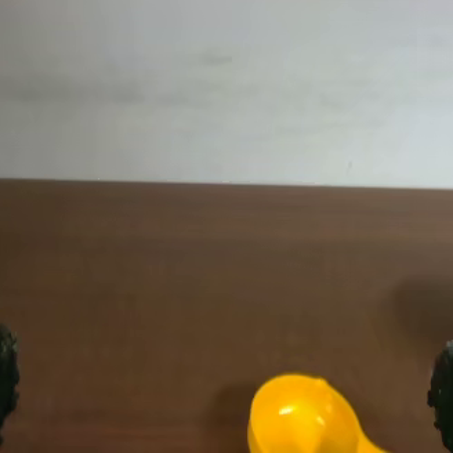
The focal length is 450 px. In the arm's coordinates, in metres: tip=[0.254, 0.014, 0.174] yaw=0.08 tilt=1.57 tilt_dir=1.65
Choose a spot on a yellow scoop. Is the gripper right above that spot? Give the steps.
Yellow scoop: at (304, 419)
Spot straight below the gripper: below the picture
Gap right in the picture ≈ 0.045 m
Gap up in the picture ≈ 0.125 m
Picture right, in the arm's axes = (cos(yaw), sin(yaw)) = (cos(0.08), sin(0.08)) = (0.997, 0.080)
Picture up, in the arm's axes = (-sin(yaw), cos(yaw)) = (-0.080, 0.997)
Move = gap right * picture right + gap up * picture up = 0.045 * (0.997, 0.080) + 0.125 * (-0.080, 0.997) = (0.035, 0.128) m
Goal = tip + move = (0.254, 0.014) + (0.035, 0.128) = (0.289, 0.142) m
Length of the move = sqrt(0.035^2 + 0.128^2) = 0.133 m
Lined up (within 0.02 m)? 0.133 >= 0.02, so no
